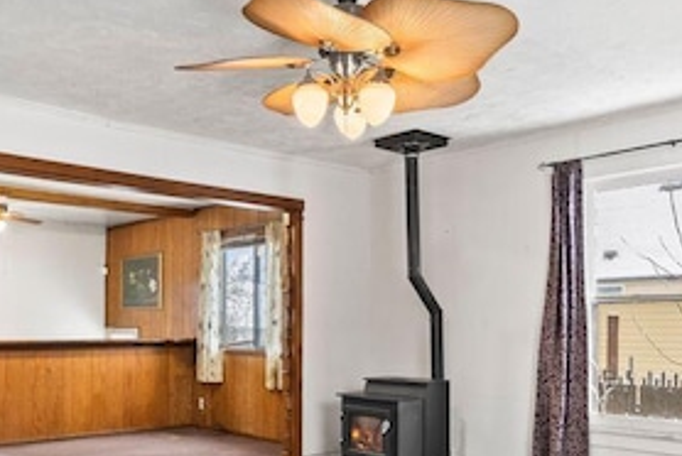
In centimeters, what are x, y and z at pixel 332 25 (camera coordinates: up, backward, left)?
(65, -255, 4)

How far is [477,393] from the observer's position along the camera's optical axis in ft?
18.2

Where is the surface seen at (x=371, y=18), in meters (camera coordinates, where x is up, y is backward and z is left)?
(0.67, -2.56, -0.09)

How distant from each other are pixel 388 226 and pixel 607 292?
186 cm

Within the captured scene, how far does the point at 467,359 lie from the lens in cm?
563

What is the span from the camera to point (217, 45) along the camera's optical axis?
3538 mm

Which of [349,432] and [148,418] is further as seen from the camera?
[148,418]

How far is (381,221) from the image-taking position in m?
6.37

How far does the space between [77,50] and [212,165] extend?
5.99 ft

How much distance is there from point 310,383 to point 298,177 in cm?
160

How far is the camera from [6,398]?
680 cm

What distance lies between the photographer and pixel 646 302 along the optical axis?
4923 mm

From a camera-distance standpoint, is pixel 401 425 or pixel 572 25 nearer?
pixel 572 25

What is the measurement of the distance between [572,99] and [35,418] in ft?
18.3

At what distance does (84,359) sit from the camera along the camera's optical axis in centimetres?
743

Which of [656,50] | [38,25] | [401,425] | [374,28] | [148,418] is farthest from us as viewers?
[148,418]

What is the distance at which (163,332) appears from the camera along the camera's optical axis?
8780 millimetres

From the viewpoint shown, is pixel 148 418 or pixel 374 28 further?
pixel 148 418

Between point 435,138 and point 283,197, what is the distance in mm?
1266

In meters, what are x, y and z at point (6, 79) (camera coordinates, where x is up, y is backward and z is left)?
(0.77, -3.91, 1.77)

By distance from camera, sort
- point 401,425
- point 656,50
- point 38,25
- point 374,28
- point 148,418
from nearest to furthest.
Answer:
point 374,28, point 38,25, point 656,50, point 401,425, point 148,418

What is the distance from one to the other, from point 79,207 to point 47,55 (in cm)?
460

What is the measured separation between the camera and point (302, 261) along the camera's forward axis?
5.85m
